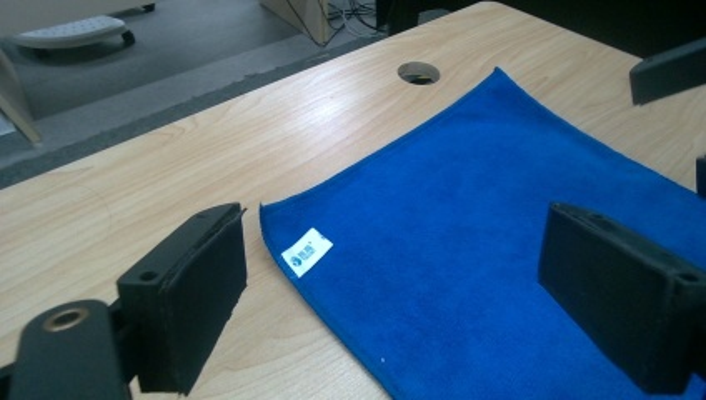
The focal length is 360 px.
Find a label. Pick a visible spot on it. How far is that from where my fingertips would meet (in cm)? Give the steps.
Where the fingertips would meet: at (384, 223), depth ≈ 11.4 cm
Label: at (307, 252), depth ≈ 25.2 cm
Forward = object depth - fingertip depth = 25.2 - 11.4 = 13.8 cm
Right of the fingertips ≈ -4.2 cm
Down from the fingertips ≈ 2.9 cm
Total distance = √(forward² + right² + down²) = √(13.8² + (-4.2)² + 2.9²) = 14.7 cm
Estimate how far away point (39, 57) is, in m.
1.48
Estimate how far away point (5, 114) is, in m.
1.08
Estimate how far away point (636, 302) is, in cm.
6.6
